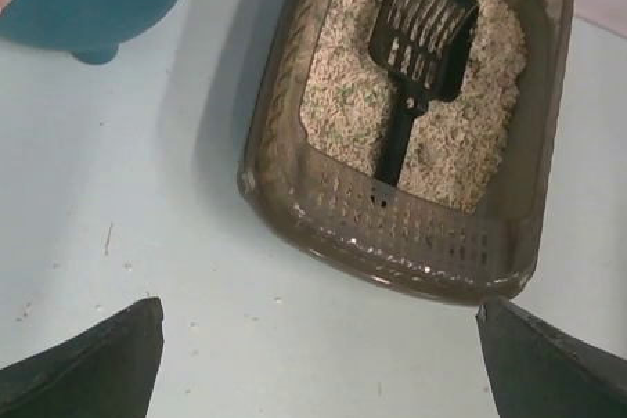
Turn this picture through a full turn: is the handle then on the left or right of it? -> right
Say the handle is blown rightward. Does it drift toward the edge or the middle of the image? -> the edge
